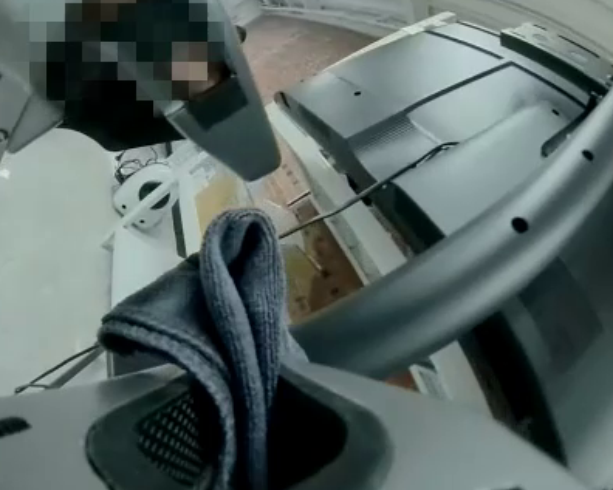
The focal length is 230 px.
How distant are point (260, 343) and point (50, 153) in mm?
1607

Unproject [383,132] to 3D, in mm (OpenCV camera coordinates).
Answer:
(108, -150, 304)

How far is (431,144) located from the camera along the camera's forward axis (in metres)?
0.287

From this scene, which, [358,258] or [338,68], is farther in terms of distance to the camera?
[358,258]

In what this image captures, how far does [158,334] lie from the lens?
0.070 meters

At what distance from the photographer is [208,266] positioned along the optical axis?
74mm

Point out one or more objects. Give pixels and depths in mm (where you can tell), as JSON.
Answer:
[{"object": "cloth", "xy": [234, 317], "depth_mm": 76}, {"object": "curved stand leg", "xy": [516, 241]}]

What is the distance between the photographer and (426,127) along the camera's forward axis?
1.033 feet

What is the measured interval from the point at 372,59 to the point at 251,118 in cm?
56.0

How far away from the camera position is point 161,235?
1376mm

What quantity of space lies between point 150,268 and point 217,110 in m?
1.142

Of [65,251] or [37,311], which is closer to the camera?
[37,311]

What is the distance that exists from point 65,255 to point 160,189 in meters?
0.530

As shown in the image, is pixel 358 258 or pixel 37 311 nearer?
pixel 37 311

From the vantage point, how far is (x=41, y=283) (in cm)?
50.2

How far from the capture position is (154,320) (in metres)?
0.072

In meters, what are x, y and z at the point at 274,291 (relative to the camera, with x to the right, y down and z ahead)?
(-0.012, 0.018, 0.088)

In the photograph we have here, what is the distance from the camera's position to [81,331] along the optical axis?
59.2 centimetres
